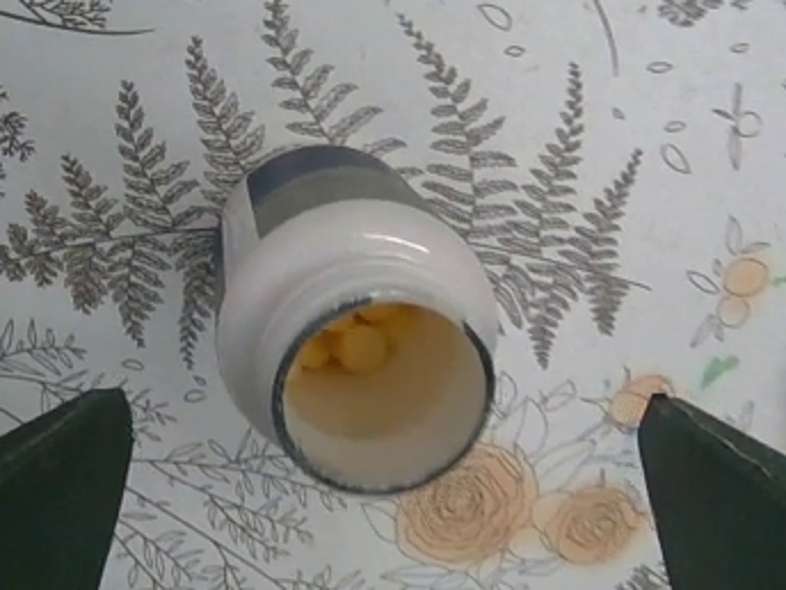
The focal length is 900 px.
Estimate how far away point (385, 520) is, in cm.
24.5
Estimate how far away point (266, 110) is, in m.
0.20
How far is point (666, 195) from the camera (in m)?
0.23
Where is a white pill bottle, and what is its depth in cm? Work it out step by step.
Location: (332, 245)
Endpoints: (218, 315), (497, 325)
Size in the image = √((497 - 218)² + (325 - 315)²) = 279 px
Actual size ≈ 4.6 cm
Depth = focal length · actual size / size in the image = 900 · 4.6 / 279 = 14.8 cm
